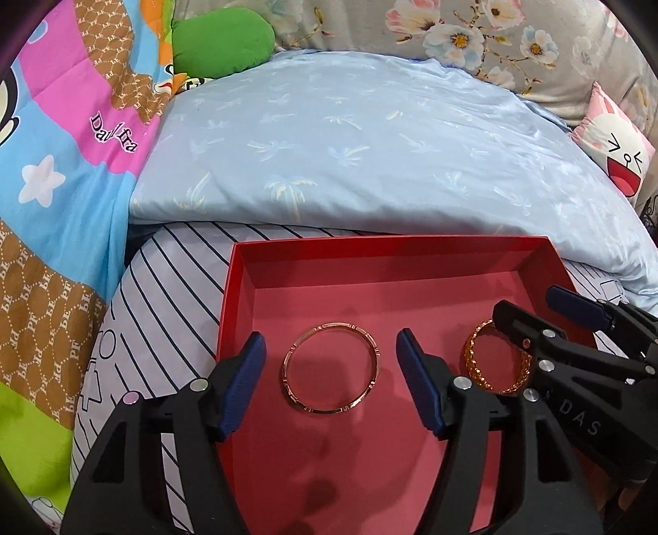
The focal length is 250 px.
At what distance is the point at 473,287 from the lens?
177mm

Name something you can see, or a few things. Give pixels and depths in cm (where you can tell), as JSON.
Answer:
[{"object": "striped bed sheet", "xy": [165, 280], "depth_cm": 18.1}, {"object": "rose-gold bangle", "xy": [331, 366]}, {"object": "pale blue pillow", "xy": [350, 144], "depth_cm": 23.7}, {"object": "red box", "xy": [239, 288], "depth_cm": 14.4}]

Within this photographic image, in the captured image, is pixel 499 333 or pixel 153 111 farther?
pixel 153 111

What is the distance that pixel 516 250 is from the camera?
164 mm

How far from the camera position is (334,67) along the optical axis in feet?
1.669

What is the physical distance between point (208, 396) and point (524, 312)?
0.475 ft

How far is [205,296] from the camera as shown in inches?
6.93

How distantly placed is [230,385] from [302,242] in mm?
91

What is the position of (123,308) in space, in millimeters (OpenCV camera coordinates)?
(-176, 35, 163)

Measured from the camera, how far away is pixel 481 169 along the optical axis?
232 millimetres

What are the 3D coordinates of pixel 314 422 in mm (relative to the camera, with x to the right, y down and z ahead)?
(-8, 89, 126)

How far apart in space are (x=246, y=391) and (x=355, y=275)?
0.362 ft

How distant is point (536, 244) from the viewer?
157 mm

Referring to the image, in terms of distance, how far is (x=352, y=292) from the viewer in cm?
17.6

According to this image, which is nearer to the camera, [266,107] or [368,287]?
[368,287]

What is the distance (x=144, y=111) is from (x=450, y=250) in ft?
1.490

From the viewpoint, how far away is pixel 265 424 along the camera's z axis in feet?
0.404

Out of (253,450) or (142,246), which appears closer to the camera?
(253,450)
